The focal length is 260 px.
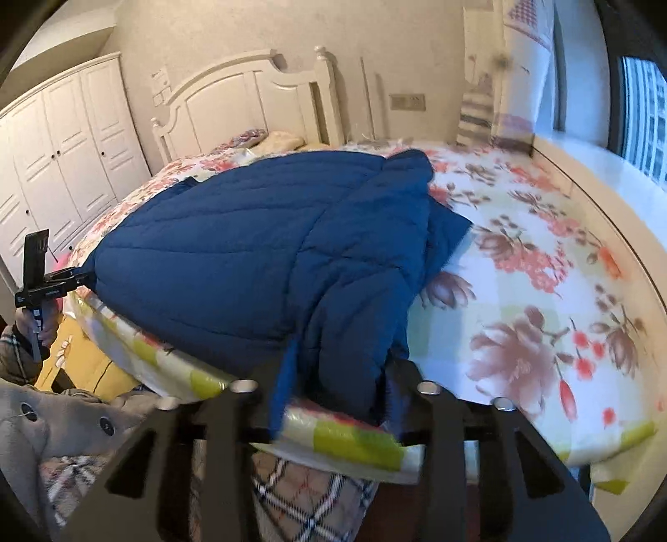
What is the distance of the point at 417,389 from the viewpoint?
0.255 ft

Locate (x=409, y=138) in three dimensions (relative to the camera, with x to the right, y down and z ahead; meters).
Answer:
(0.370, -0.695, 1.131)

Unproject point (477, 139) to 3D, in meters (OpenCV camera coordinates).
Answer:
(0.525, -0.507, 0.754)

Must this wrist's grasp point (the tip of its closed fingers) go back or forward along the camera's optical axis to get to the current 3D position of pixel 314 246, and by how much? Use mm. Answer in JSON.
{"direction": "forward", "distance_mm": 29}

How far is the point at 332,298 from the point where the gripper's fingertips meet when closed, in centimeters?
2.5

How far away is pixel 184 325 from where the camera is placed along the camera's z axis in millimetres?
168

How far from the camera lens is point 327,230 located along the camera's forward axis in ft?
0.545

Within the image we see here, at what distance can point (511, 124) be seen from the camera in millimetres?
405

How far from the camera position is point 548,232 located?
0.230 metres

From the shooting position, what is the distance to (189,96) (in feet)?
4.024

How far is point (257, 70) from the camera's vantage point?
104.3cm

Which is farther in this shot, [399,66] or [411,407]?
[399,66]

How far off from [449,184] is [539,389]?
0.318m

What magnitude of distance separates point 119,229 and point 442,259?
437mm

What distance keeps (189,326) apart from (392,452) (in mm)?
160

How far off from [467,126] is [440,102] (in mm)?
329

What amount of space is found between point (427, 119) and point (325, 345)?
4.261 ft

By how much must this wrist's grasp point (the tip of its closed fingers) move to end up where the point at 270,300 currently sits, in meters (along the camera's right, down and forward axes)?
(-0.040, -0.022, 0.020)

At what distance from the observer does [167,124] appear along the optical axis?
56.38 inches

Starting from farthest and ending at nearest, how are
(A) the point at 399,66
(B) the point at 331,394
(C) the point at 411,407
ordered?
(A) the point at 399,66, (B) the point at 331,394, (C) the point at 411,407

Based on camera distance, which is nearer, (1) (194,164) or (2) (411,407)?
(2) (411,407)

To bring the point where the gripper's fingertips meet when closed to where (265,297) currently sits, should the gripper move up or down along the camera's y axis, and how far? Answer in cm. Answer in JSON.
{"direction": "up", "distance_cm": 2.3}

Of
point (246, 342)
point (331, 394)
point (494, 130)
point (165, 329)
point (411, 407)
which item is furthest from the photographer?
point (494, 130)

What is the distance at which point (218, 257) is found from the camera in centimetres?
18.2

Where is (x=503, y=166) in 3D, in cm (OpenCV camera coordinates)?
(33.2, -21.8, 39.5)

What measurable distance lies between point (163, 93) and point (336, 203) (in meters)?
2.220

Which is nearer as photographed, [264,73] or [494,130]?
[494,130]
